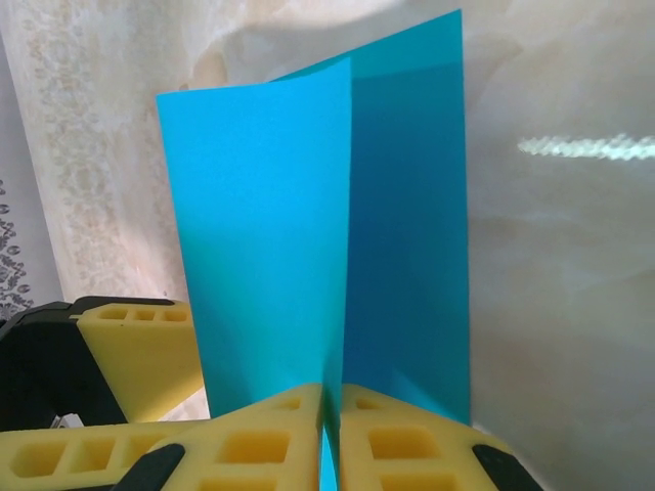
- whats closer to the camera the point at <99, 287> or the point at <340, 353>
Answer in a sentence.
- The point at <340, 353> is closer.
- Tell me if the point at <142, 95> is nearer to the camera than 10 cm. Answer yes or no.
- no
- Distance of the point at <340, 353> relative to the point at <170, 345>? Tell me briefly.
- Roughly 9.5 cm.
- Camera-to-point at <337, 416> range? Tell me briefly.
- About 8.5 cm.
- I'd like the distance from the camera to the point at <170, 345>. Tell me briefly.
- Around 15.3 cm.
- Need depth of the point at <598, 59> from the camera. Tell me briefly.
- 6.2 cm from the camera.
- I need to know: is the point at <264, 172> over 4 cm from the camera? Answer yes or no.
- yes
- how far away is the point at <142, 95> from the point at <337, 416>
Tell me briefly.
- Straight line: 18.2 cm.
